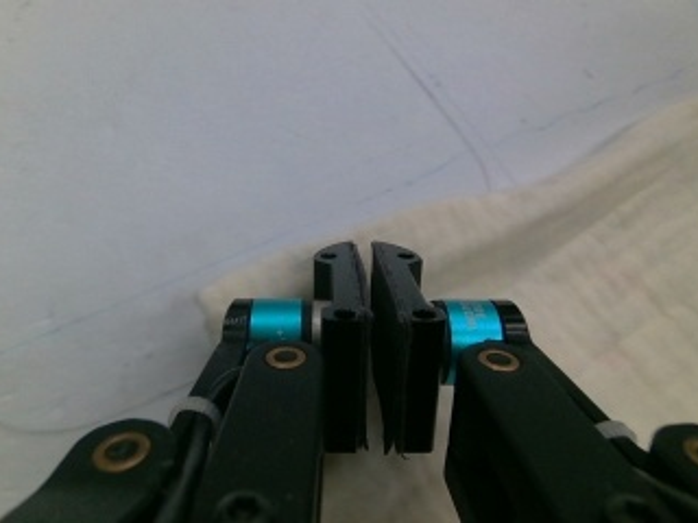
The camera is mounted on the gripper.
The camera sees the surface at (437, 266) at a depth of 10.6 centimeters.
The depth of the mat seen at (576, 260) is 13.2 centimeters.
Seen from the camera, the cloth seen at (618, 271) lies at a depth of 13.3 centimeters.
The surface at (155, 157) and the surface at (138, 332) differ in depth, and the closer of them is the surface at (138, 332).
Along the camera's viewing axis, the surface at (485, 393) is 6.3 centimeters out.
The depth of the surface at (400, 214) is 12.8 centimeters.
Measured point to point, the mat seen at (576, 260) and the cloth seen at (618, 271) are 1.2 centimeters apart.
